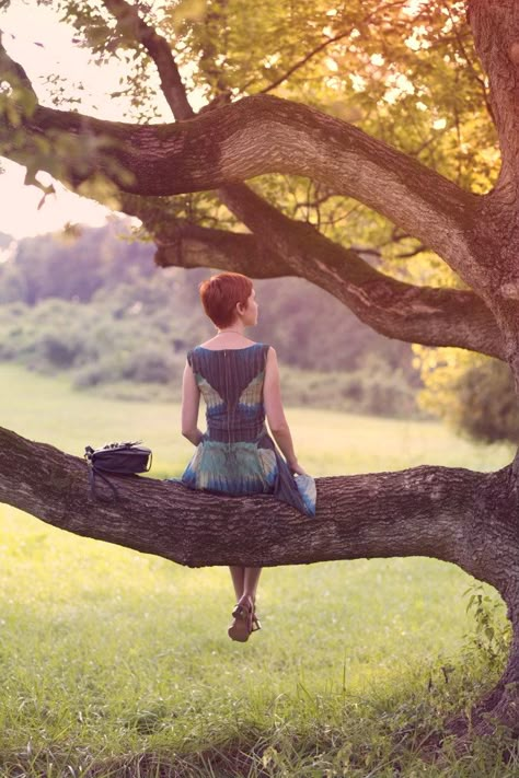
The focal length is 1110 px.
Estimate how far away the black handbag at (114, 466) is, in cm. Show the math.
Edges: (84, 457), (152, 457)
True size: about 35.3 cm
Apparent size = 152 - 84 = 68 px
Depth = focal length * true size / apparent size = 1110 * 35.3 / 68 = 576.2 cm
